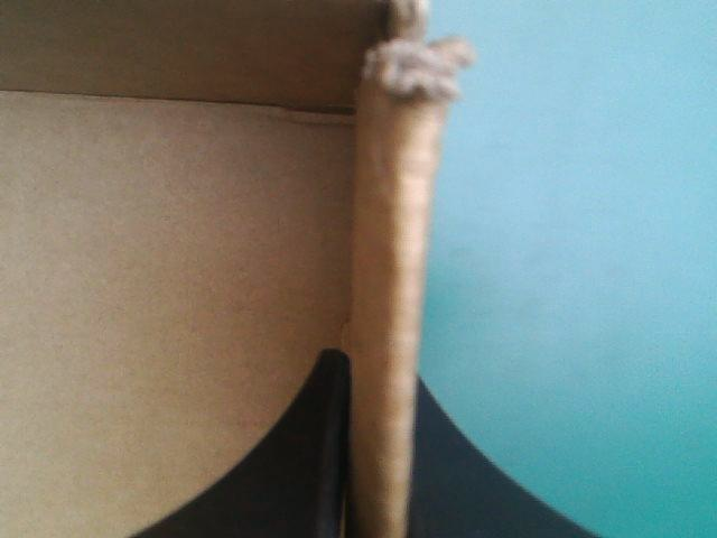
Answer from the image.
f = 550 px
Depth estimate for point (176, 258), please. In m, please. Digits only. 0.162
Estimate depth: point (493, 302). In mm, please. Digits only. 172
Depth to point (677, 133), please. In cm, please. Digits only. 16.9
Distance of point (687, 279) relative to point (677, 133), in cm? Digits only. 4.5
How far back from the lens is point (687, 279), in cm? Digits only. 17.5
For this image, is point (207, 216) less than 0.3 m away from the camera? Yes
